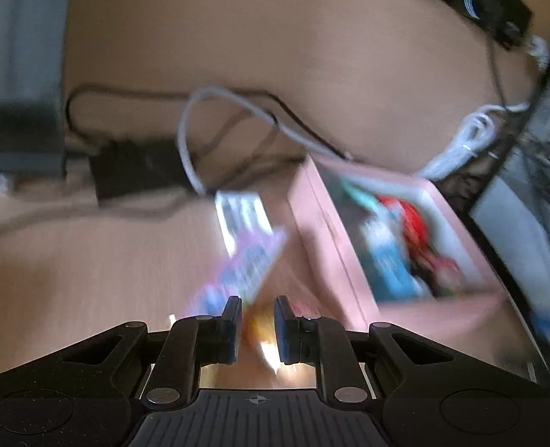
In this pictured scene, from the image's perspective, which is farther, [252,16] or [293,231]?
[293,231]

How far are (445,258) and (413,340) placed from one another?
338 mm

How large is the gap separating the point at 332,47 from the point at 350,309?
0.272 m

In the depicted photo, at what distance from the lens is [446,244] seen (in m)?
0.371

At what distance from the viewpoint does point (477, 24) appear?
30.3 cm

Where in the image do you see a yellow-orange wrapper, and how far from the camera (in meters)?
(262, 328), 0.213 meters

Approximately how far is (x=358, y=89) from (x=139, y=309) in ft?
1.101

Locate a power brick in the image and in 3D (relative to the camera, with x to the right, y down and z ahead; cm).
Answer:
(136, 171), at (-13.6, -5.3, 29.6)

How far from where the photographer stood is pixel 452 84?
0.375 metres

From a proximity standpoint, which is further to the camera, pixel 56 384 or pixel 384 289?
pixel 384 289

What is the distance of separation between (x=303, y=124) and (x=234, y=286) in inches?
8.90

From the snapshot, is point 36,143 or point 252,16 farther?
point 252,16

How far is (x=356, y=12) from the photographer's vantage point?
0.288 m

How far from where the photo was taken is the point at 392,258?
259 mm

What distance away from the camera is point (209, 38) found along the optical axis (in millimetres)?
281

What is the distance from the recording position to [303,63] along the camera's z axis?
32.3 centimetres

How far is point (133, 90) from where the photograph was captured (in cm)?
29.5

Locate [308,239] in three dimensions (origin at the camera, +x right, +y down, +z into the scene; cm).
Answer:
(3.4, 1.6, 32.5)

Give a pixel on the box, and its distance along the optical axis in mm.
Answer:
(324, 222), 300 mm

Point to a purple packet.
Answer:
(251, 260)

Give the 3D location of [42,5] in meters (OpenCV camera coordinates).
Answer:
(-0.133, -0.130, 0.117)
